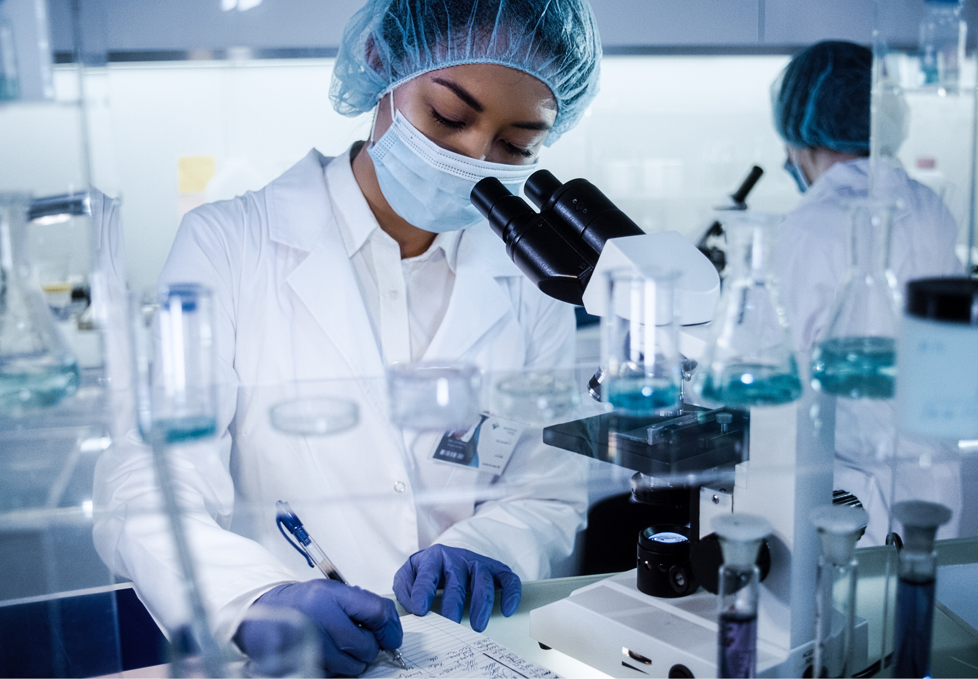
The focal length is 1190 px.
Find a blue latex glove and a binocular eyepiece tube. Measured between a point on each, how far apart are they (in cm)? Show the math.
Blue latex glove: pixel (456, 584), depth ≈ 89.4 cm
Binocular eyepiece tube: pixel (553, 229), depth ≈ 82.0 cm
Difference across the image ≈ 26.9 cm
Depth difference = 89.4 - 82.0 = 7.4 cm
Straight-line distance = √(difference across the image² + depth difference²) = √(26.9² + 7.4²) = 27.9 cm
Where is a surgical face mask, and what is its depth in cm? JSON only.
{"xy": [434, 179], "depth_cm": 104.5}
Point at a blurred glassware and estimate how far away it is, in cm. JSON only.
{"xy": [863, 314], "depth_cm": 73.9}
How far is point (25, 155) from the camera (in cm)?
75.4
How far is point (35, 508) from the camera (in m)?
0.81
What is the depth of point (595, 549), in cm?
136.3
